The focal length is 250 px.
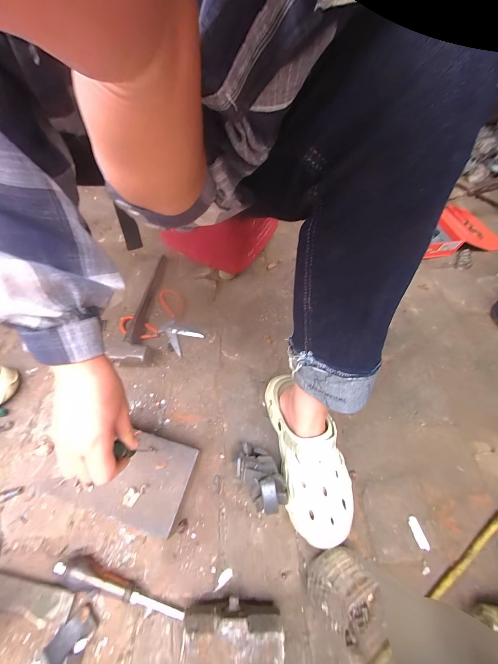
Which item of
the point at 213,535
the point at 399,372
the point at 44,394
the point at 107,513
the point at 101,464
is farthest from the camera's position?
the point at 399,372

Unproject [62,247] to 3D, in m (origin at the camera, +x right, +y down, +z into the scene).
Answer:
(-0.186, -0.084, 0.245)

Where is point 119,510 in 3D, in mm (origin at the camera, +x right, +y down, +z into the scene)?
(-186, 256, 353)

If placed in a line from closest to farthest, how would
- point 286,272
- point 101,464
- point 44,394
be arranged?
point 101,464
point 44,394
point 286,272

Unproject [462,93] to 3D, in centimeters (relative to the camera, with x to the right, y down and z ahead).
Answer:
(11.8, -13.3, 13.6)

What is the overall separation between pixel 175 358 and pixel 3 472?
1.111 feet

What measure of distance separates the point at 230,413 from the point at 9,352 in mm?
500

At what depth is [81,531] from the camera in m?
0.385

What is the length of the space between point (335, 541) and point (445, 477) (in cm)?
25.0

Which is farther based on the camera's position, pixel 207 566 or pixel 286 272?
pixel 286 272

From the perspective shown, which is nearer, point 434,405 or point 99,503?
point 99,503

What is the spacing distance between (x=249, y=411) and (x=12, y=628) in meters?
0.426

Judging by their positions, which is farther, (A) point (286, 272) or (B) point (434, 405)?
(A) point (286, 272)

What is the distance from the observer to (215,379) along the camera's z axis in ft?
1.749

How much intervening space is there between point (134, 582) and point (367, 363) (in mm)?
454

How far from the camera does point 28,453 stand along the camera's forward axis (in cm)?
43.7

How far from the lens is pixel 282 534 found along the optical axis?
15.62 inches

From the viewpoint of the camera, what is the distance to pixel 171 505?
36.2cm

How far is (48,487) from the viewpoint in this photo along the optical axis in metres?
0.363

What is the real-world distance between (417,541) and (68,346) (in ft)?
1.864

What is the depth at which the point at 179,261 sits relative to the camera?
0.711 meters

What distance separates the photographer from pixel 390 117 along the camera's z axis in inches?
5.63

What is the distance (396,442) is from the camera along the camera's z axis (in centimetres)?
47.9
